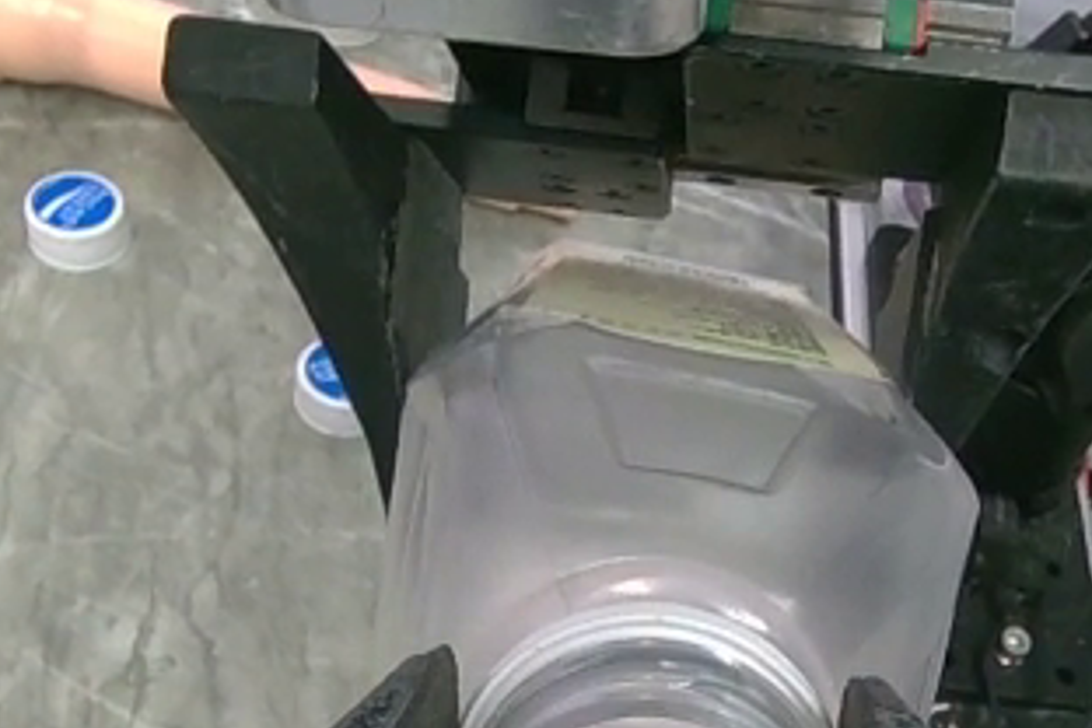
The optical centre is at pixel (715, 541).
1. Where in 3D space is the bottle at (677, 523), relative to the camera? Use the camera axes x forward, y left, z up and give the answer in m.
(0.158, 0.005, 0.002)
